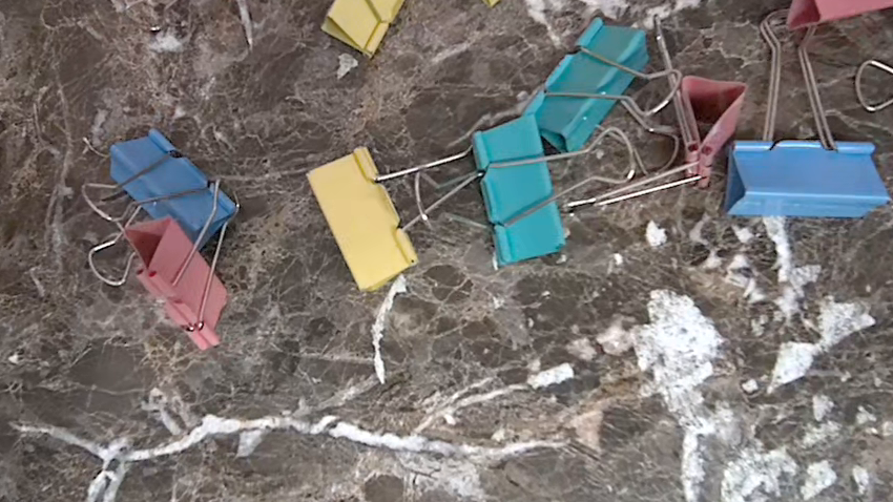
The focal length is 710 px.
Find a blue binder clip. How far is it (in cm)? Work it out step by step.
Position in the image: (157, 176)
Endpoints: (118, 142), (216, 232)
Apparent span = sqrt((216 - 118)^2 + (232 - 142)^2) = 133 px
Actual span ≈ 5.5 cm
Distance = focal length * actual span / apparent span = 710 * 5.5 / 133 = 29.4 cm
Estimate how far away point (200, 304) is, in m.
0.283
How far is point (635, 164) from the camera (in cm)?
28.9
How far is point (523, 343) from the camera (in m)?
0.287
